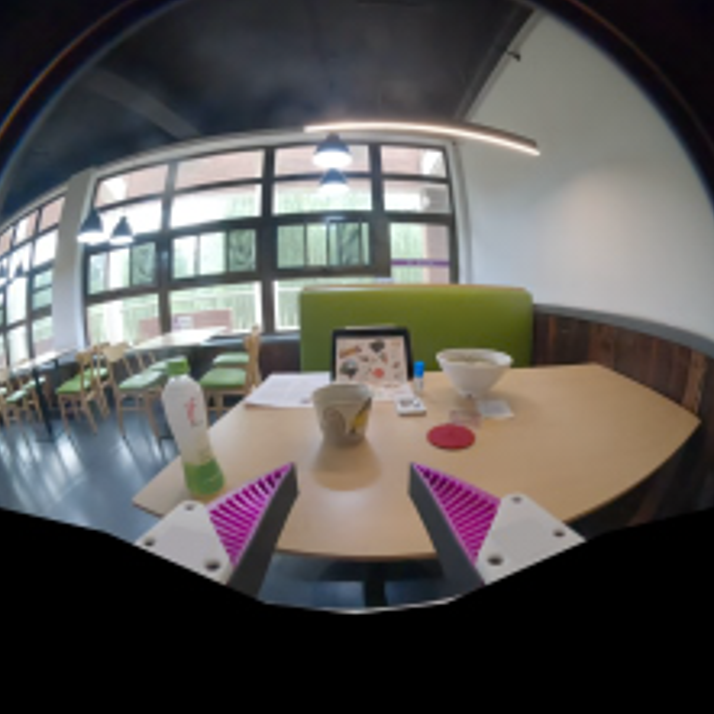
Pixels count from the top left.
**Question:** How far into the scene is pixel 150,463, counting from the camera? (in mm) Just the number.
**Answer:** 1559

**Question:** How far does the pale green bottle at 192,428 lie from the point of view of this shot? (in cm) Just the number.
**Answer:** 30

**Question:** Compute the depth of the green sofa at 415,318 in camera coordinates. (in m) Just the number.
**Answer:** 1.42

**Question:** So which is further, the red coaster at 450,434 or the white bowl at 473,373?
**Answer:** white bowl

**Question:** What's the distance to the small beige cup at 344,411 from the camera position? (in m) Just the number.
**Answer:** 0.45

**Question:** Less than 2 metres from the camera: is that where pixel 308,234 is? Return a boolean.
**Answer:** false

